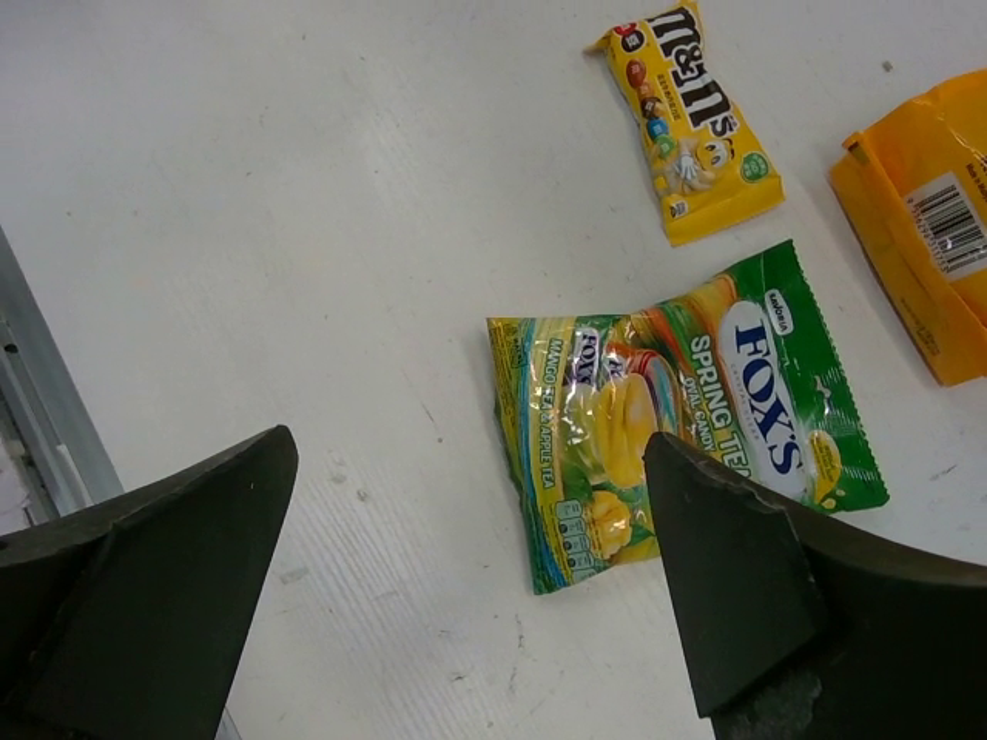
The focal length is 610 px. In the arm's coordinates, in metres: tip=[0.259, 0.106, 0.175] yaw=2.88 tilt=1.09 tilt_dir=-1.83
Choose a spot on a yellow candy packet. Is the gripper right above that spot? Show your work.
Yellow candy packet: pixel (714, 176)
Where the gripper would land: (478, 474)
Offset right in the image: about 0.120 m
Offset up in the image: about 0.153 m
Image right, in the arm's axes = (cos(yaw), sin(yaw)) = (cos(2.88), sin(2.88)) = (-0.966, 0.259)
Image up, in the arm's axes = (-sin(yaw), cos(yaw)) = (-0.259, -0.966)
Move = offset right * image right + offset up * image up = 0.120 * (-0.966, 0.259) + 0.153 * (-0.259, -0.966) = (-0.156, -0.117) m
Goal = tip + move = (0.259, 0.106) + (-0.156, -0.117) = (0.103, -0.011) m
Distance to move = sqrt((-0.156)^2 + (-0.117)^2) = 0.195 m
Lined up (within 0.02 m)? 0.195 >= 0.02, so no
